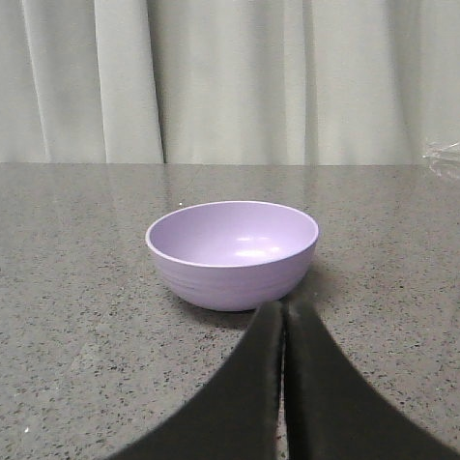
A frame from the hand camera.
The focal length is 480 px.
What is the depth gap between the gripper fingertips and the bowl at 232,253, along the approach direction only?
To be level with the bowl at 232,253, the gripper must still advance 28.5 centimetres.
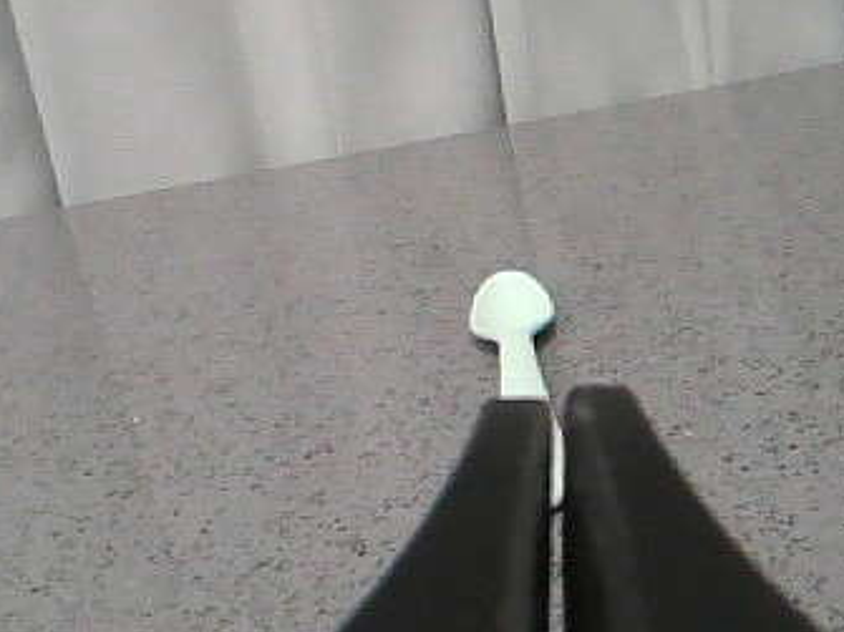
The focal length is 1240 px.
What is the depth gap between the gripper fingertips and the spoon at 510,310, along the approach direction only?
To be level with the spoon at 510,310, the gripper must still advance 32.0 centimetres.
